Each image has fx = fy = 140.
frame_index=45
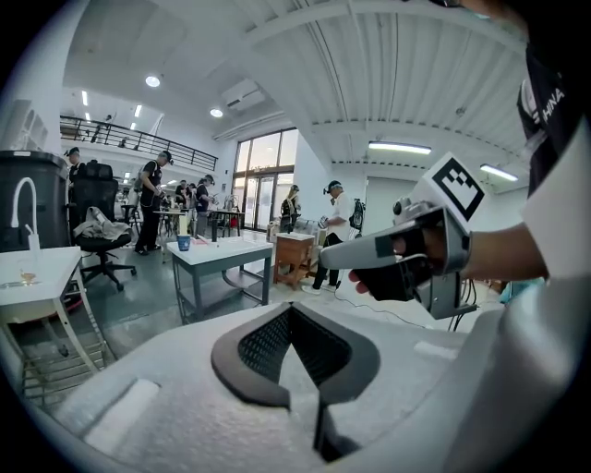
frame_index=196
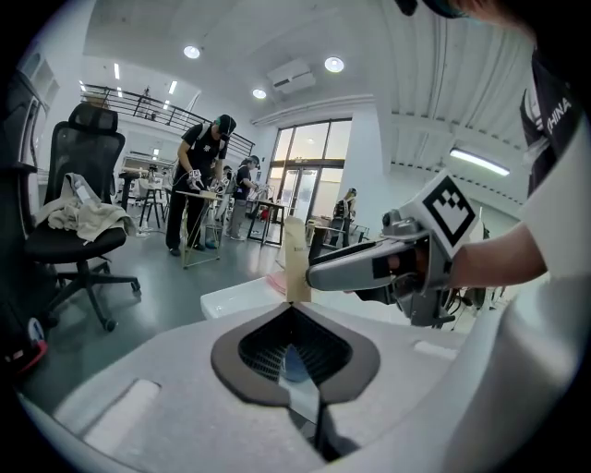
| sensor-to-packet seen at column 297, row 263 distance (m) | 0.16 |
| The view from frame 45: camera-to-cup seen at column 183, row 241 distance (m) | 0.65 |
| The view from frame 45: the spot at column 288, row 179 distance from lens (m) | 4.99 |
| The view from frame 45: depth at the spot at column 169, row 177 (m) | 4.20 |
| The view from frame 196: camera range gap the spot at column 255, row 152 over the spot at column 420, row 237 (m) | 5.53 |
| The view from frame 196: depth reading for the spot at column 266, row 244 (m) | 2.38 |
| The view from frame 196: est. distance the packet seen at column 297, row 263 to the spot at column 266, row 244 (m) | 2.28 |
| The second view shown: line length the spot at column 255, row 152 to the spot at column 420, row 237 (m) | 6.91 |
